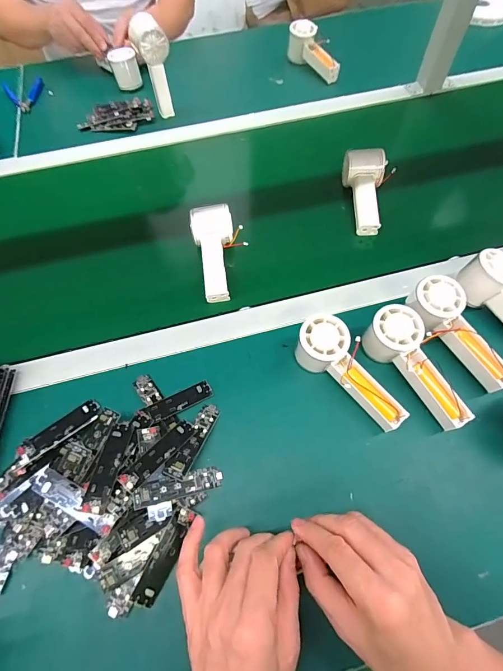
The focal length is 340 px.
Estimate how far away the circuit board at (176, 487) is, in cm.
35.7
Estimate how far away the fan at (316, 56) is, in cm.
73.1
